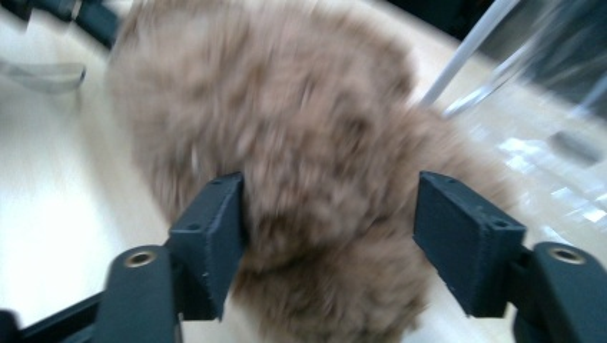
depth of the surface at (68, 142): 262 millimetres.
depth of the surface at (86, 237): 207 millimetres.
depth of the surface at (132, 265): 63 millimetres.
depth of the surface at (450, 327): 196 millimetres.
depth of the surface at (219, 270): 74 millimetres.
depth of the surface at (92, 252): 200 millimetres.
